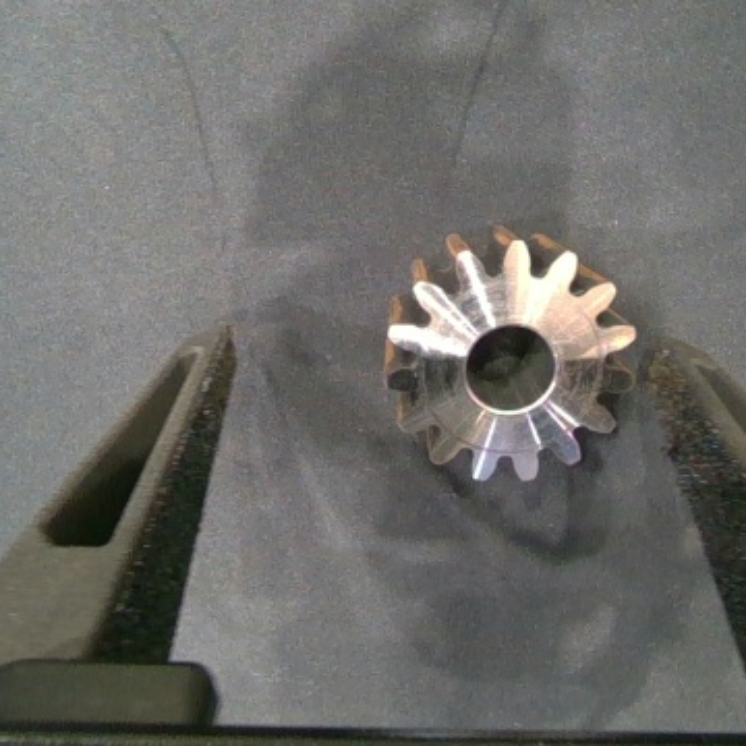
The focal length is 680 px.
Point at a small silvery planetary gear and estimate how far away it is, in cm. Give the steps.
Position in the image: (498, 369)
Endpoints: (391, 330), (605, 379)
Size in pixels = √((605 − 391)² + (379 − 330)²) = 220 px
Real size ≈ 3.8 cm
Depth = focal length × real size / size in pixels = 680 × 3.8 / 220 = 11.7 cm
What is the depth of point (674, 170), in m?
0.124
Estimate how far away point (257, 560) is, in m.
0.152
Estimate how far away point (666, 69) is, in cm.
11.9
